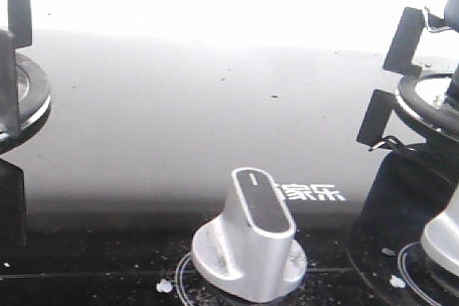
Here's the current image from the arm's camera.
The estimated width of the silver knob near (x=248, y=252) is 3.8 cm.
